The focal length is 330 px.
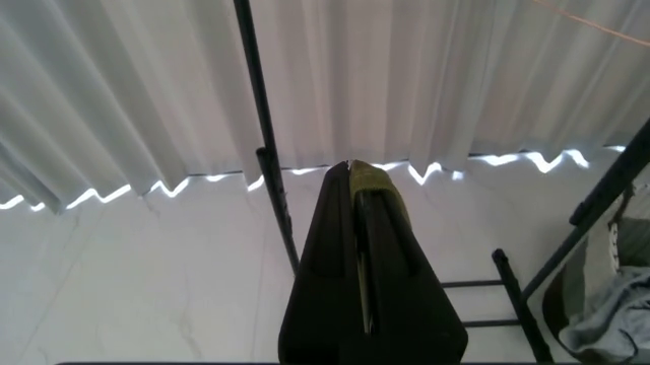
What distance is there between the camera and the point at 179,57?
1.170 meters

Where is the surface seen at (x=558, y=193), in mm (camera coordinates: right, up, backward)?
(1018, -35, -1432)

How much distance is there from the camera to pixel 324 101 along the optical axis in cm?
128.5

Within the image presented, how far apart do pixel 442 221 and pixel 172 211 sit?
3.889 feet

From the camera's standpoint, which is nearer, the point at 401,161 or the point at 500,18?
the point at 500,18

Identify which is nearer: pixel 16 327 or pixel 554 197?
pixel 16 327

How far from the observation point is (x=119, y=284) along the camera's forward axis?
126.7 centimetres

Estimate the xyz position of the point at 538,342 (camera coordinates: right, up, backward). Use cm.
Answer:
(65.4, -48.1, -100.3)

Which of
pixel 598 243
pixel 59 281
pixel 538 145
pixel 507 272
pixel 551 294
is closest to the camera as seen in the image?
pixel 598 243

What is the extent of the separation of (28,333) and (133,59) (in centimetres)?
105.0

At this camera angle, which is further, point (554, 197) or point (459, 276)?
point (554, 197)

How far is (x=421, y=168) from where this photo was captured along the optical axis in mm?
1519

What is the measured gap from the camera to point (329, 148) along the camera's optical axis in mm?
1447

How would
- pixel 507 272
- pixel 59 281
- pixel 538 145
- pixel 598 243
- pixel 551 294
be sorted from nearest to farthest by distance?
pixel 598 243 → pixel 551 294 → pixel 507 272 → pixel 59 281 → pixel 538 145

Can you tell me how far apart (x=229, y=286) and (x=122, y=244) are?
53.3 centimetres

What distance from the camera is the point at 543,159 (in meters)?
1.544

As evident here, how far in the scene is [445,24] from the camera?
1.089 meters

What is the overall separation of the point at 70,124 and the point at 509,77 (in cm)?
171.7

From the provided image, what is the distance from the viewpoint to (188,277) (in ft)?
4.169

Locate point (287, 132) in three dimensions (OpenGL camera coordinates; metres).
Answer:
(-0.157, 0.228, -1.435)

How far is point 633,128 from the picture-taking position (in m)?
1.445

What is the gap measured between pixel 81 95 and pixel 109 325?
2.775 feet

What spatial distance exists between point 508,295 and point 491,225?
30.8 cm
